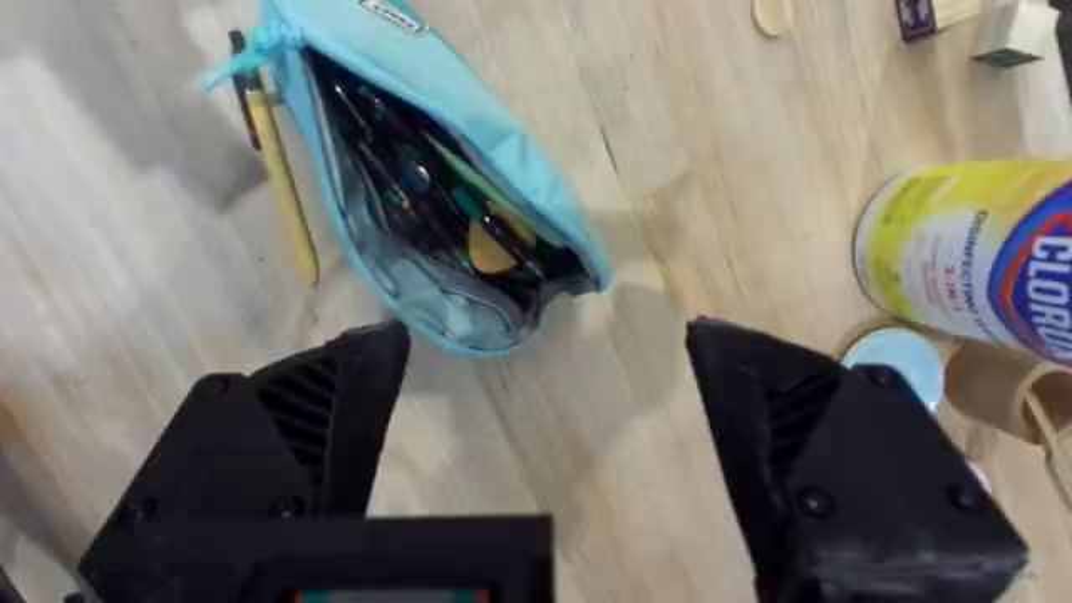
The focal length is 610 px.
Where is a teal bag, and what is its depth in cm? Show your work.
Position in the image: (371, 34)
Opposite edges: (335, 224), (493, 96)
Apparent size = √((493 − 335)² + (224 − 96)²) = 203 px
Actual size ≈ 9.9 cm
Distance = focal length × actual size ÷ apparent size = 610 × 9.9 ÷ 203 = 29.7 cm
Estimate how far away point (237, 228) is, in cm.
36.5
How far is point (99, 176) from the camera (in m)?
0.351
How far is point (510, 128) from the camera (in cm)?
29.5
